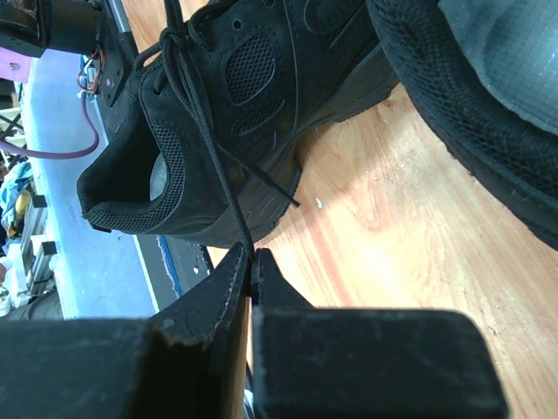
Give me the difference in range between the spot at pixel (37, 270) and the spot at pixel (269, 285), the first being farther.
69.1 centimeters.
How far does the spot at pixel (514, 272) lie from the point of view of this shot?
16.2 centimeters.
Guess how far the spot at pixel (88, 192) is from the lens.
24.0 centimeters.
